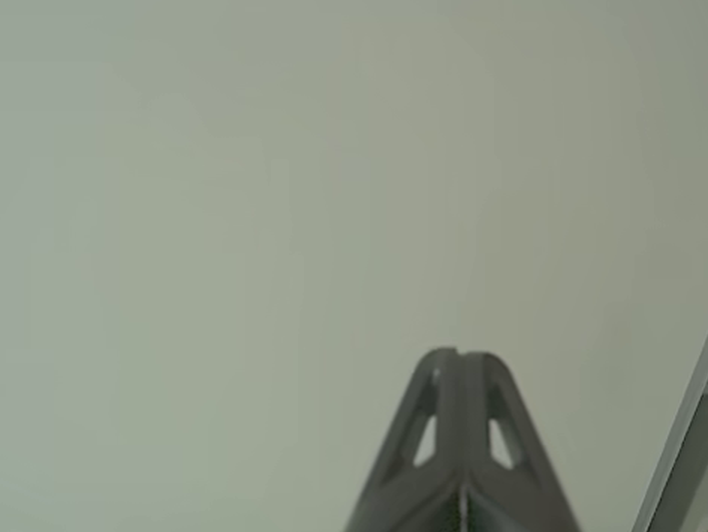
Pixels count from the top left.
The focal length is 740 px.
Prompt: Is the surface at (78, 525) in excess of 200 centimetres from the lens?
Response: No

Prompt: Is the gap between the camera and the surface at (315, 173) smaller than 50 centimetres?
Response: No

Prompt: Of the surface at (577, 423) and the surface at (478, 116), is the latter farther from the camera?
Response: No

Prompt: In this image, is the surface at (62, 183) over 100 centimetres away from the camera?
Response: No

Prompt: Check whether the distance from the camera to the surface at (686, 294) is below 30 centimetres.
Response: No

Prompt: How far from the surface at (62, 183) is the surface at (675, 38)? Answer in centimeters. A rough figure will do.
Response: They're about 52 centimetres apart.

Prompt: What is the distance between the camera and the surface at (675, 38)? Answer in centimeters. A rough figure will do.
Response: It's 59 centimetres away.

